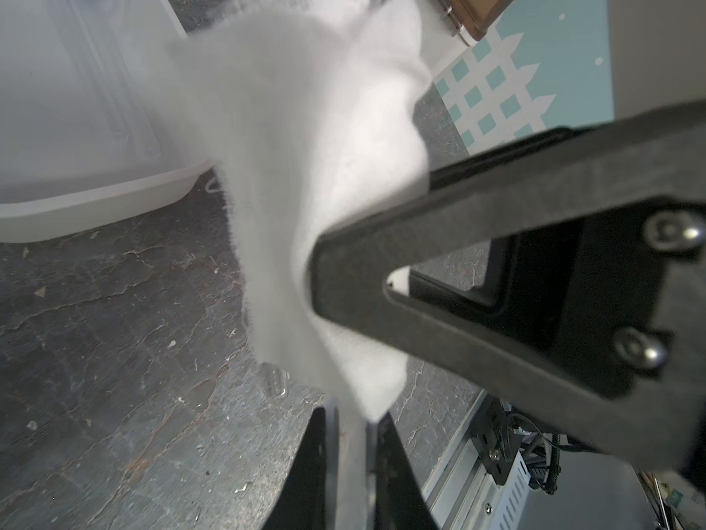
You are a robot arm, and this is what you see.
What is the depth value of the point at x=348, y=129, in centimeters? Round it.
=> roughly 5 centimeters
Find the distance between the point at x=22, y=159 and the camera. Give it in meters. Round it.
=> roughly 0.18 meters
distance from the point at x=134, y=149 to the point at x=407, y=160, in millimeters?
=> roughly 246 millimeters
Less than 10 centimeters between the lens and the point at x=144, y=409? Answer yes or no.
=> no
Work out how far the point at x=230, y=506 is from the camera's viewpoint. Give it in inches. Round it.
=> roughly 8 inches
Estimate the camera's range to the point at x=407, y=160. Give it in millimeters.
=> roughly 62 millimeters
